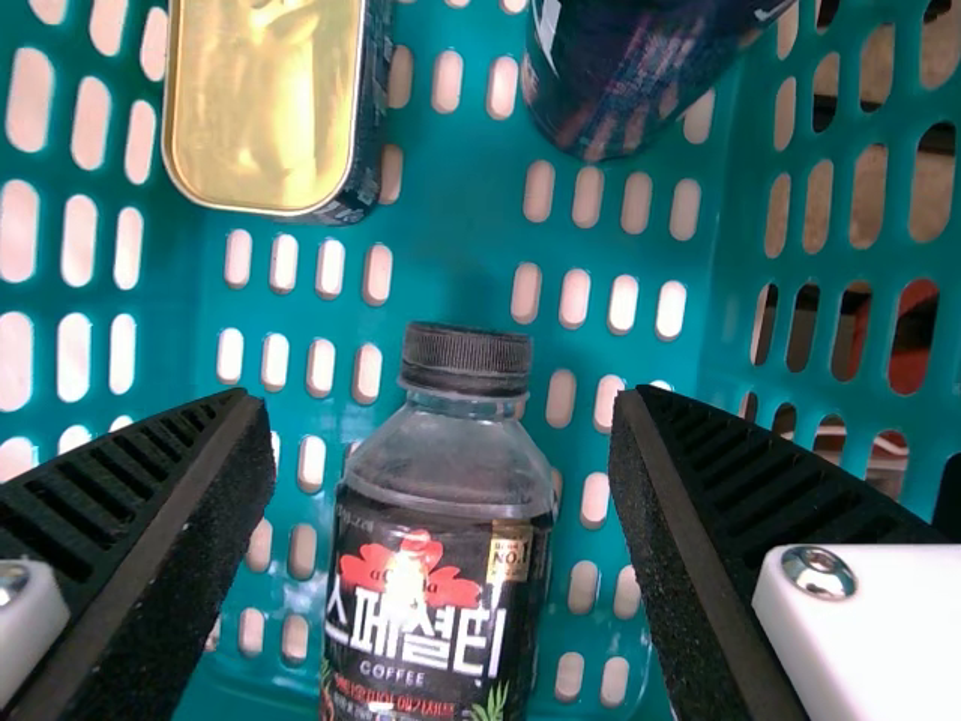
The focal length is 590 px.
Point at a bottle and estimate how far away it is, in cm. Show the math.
Pixel: (439, 567)
Edge pixels: (335, 517), (549, 540)
Apparent size = √((549 - 335)² + (540 - 517)²) = 215 px
Real size ≈ 6.0 cm
Depth = focal length · real size / apparent size = 590 · 6.0 / 215 = 16.5 cm
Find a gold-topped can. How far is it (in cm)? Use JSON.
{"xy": [275, 96], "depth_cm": 16.5}
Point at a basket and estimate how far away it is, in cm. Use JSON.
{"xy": [144, 301], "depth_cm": 19.6}
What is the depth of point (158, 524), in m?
0.079
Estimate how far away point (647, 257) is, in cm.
21.6
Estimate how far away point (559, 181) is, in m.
0.215
